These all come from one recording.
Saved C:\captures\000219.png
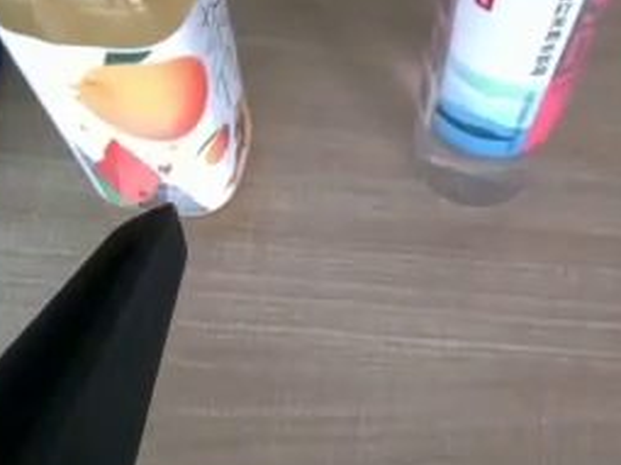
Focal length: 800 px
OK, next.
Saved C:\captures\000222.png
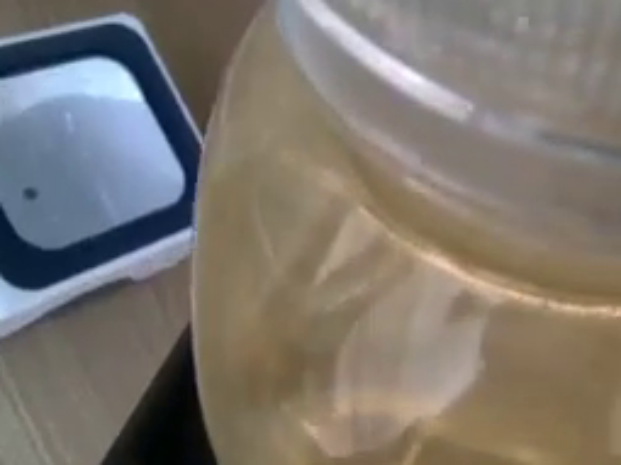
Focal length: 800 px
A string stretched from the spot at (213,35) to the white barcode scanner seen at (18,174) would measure 7 inches.
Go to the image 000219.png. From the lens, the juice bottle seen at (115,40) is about 9 inches away.
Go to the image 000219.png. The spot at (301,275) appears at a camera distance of 13 inches.
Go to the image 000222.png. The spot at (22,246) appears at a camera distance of 11 inches.
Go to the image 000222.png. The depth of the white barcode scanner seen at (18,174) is 11 inches.
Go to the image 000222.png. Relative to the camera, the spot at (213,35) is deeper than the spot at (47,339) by 4 inches.
